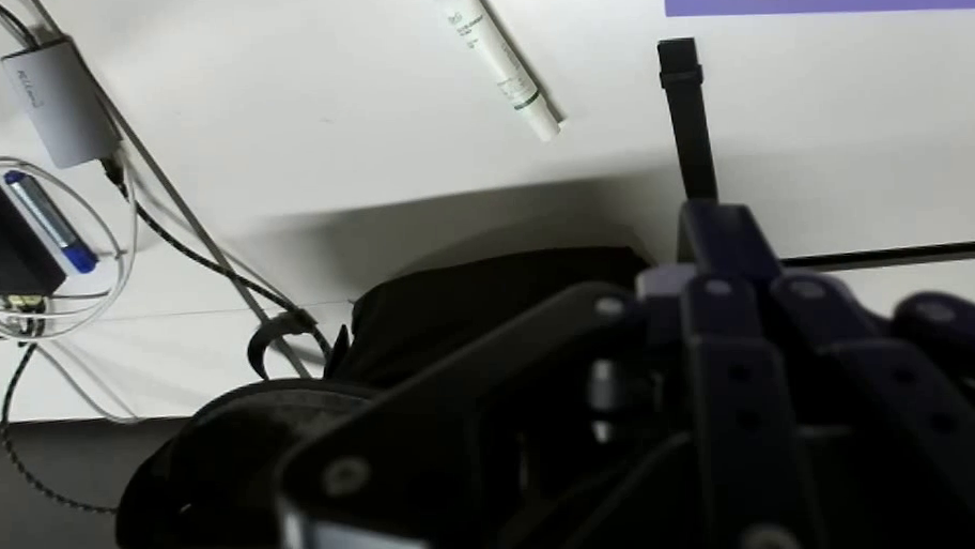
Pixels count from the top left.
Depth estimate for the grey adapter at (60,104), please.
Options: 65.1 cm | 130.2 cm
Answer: 65.1 cm
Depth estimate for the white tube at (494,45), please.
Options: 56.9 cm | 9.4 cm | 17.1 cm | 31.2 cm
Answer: 56.9 cm
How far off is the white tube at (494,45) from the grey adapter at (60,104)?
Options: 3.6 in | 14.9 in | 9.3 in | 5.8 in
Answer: 14.9 in
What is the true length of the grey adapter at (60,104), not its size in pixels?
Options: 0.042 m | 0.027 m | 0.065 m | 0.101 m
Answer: 0.101 m
